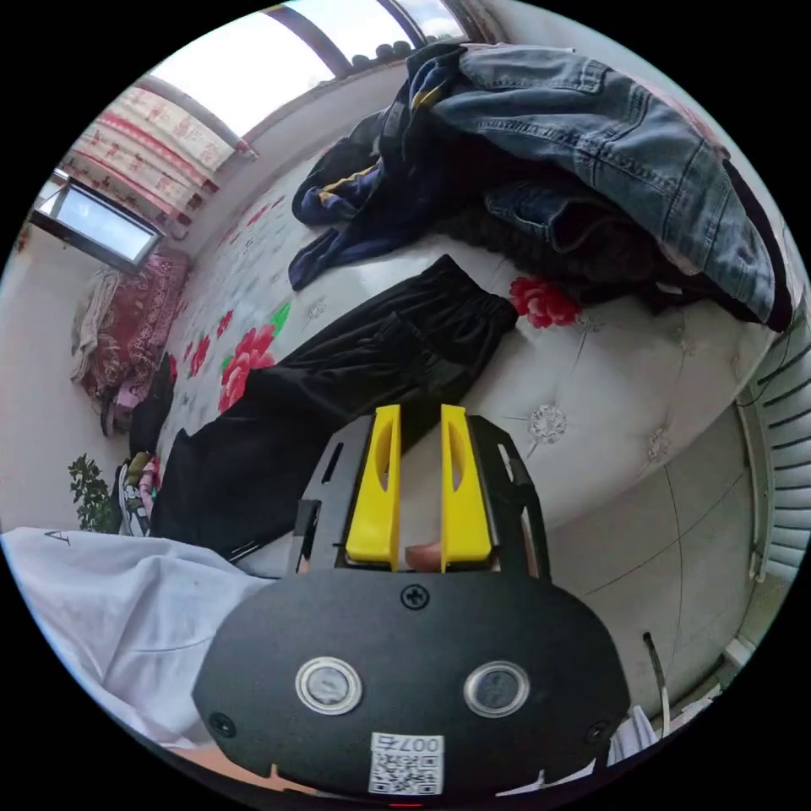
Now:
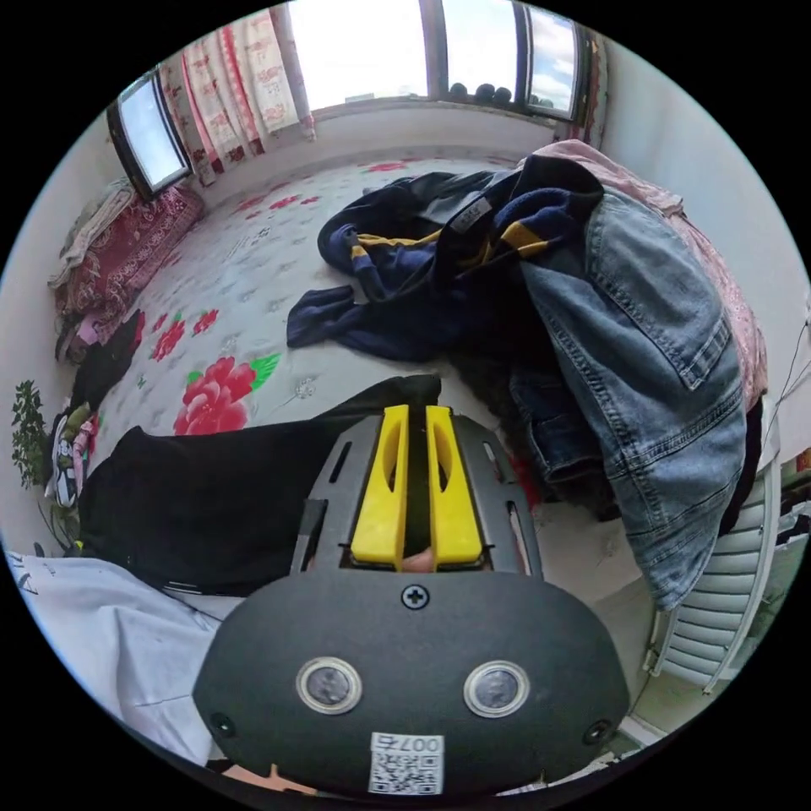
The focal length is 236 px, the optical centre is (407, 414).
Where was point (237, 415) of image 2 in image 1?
[267, 361]
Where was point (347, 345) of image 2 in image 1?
[343, 263]
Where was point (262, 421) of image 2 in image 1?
[288, 351]
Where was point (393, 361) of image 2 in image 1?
[386, 254]
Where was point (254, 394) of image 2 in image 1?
[277, 339]
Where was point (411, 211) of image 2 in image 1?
[362, 156]
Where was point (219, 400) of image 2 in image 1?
[250, 362]
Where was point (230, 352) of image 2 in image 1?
[250, 326]
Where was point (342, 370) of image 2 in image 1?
[345, 280]
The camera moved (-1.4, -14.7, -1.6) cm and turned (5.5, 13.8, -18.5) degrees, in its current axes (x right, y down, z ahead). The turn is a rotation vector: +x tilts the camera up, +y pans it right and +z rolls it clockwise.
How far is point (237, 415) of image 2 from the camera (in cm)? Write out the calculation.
In image 1: (267, 361)
Lens distortion: too large to triangulate
Depth by eye ≈ 33.0 cm
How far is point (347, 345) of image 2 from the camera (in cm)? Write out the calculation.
In image 1: (343, 263)
Lens distortion: too large to triangulate
Depth by eye ≈ 35.7 cm
